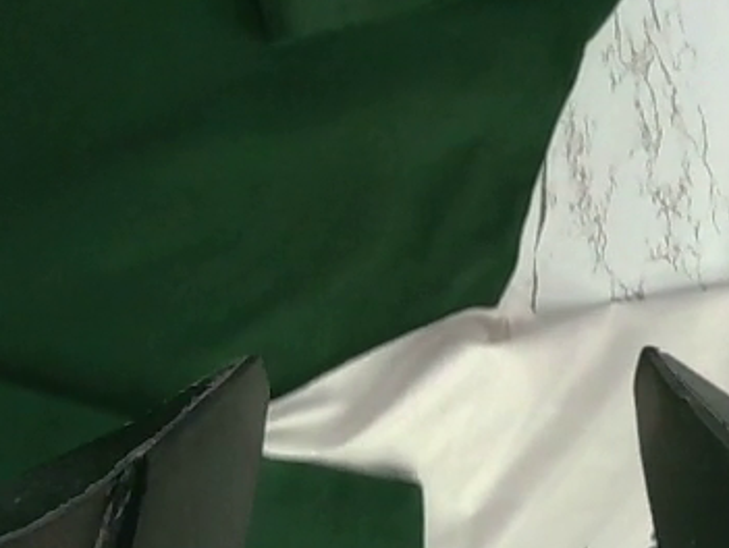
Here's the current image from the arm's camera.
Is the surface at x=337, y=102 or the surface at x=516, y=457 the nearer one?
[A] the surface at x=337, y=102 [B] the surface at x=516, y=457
[A]
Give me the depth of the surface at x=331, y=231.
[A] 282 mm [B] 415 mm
[A]
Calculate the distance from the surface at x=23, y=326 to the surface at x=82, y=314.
15 mm
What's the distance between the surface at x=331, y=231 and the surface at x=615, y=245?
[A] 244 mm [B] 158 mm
[B]
